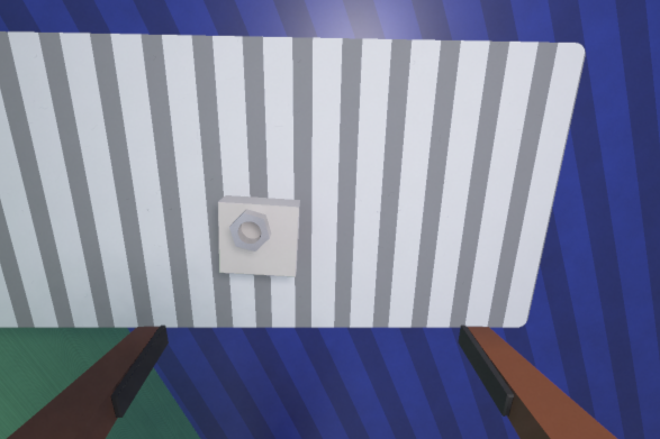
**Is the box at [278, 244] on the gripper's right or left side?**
left

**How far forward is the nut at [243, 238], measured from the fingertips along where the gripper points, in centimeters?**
24.4

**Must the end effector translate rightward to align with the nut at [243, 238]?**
No

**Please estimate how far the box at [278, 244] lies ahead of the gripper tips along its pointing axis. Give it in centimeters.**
25.4

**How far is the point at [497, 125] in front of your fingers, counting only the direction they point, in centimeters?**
29.6

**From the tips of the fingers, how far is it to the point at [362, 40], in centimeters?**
32.2

